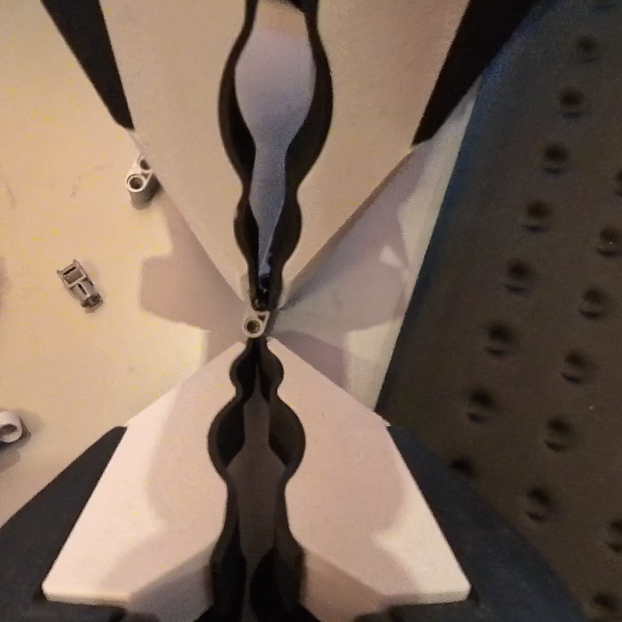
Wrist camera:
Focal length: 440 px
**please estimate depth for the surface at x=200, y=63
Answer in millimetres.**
87mm

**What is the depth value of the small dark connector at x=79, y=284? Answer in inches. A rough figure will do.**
6in

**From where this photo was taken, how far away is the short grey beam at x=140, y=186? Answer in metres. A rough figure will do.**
0.16m

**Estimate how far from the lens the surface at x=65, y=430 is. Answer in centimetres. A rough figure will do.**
14cm

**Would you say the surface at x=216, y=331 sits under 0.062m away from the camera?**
No

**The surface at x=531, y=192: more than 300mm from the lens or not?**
No

